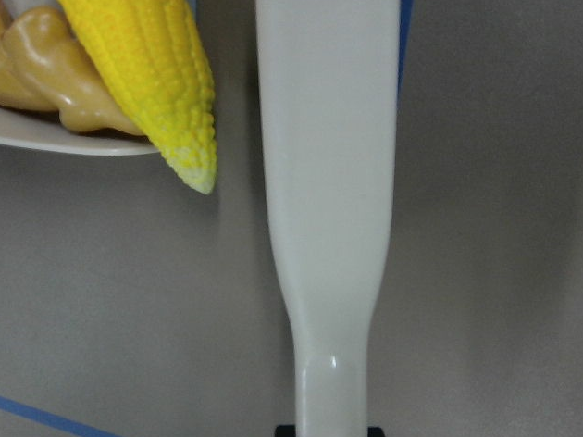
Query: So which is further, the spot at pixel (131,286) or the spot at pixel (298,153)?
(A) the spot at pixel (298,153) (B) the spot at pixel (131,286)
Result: B
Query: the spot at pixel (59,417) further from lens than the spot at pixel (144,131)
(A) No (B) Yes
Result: B
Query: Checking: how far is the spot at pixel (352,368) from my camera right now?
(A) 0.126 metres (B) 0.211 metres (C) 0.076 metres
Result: A
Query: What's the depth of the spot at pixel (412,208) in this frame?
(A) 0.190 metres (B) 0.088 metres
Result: A
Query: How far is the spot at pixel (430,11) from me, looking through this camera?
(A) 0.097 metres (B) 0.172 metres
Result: B
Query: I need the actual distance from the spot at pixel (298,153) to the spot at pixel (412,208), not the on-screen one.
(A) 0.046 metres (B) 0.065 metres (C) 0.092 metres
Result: C
